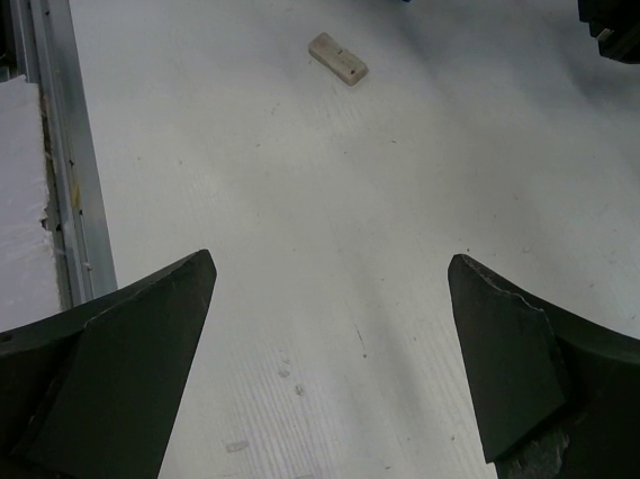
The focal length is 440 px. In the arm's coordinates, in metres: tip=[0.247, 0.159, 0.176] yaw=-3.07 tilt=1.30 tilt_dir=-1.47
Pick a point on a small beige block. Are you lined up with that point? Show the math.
Small beige block: pixel (324, 48)
Going straight down, the gripper lands at: (358, 335)
Error right in the picture ≈ -0.028 m
Error up in the picture ≈ 0.236 m
Picture right, in the arm's axes = (cos(yaw), sin(yaw)) = (cos(-3.07), sin(-3.07)) = (-0.997, -0.072)
Picture up, in the arm's axes = (-sin(yaw), cos(yaw)) = (0.072, -0.997)
Move = error right × picture right + error up × picture up = -0.028 × (-0.997, -0.072) + 0.236 × (0.072, -0.997) = (0.045, -0.233) m
Goal = tip + move = (0.247, 0.159) + (0.045, -0.233) = (0.292, -0.074) m
Length of the move = √(0.045² + (-0.233)²) = 0.237 m
Lined up (within 0.02 m)? 0.237 ≥ 0.02, so no
